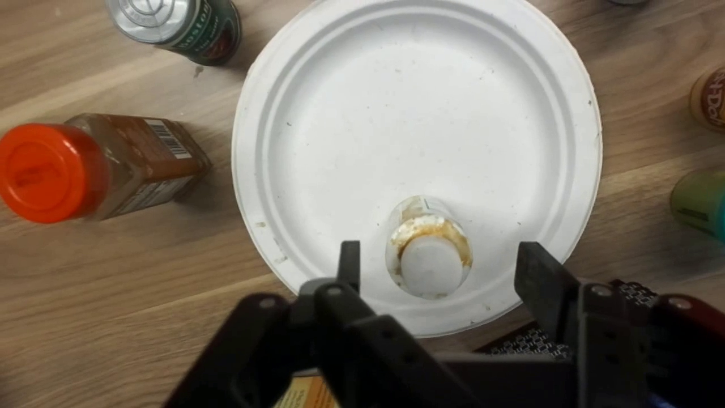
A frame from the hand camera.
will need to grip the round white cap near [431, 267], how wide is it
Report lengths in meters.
That'd be about 0.027m.

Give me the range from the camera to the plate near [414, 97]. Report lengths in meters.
That's 0.258m.

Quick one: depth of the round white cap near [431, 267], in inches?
7.0in, roughly.

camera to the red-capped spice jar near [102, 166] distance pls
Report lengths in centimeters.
Estimated at 18.6cm.

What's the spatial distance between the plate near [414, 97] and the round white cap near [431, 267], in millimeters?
~123mm

